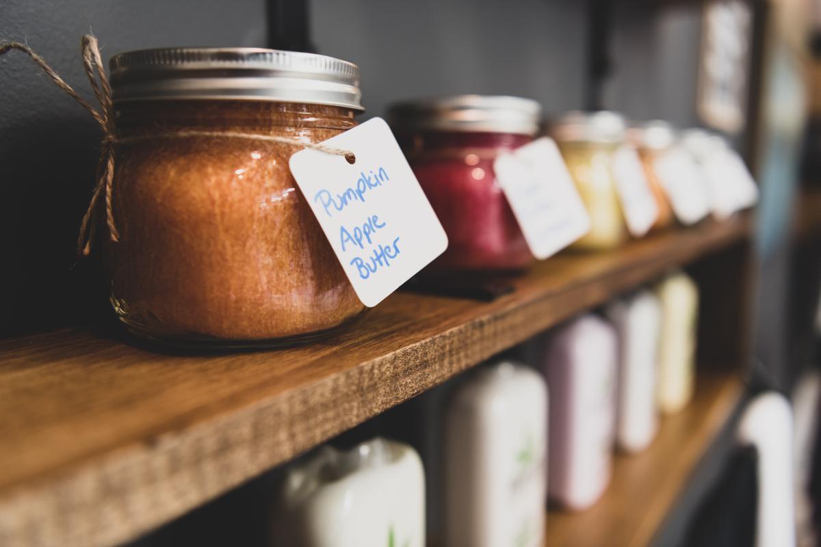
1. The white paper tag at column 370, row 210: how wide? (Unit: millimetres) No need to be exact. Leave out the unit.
32
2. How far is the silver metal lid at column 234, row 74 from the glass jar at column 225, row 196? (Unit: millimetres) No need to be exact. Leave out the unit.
35
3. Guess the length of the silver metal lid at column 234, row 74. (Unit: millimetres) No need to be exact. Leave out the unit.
70
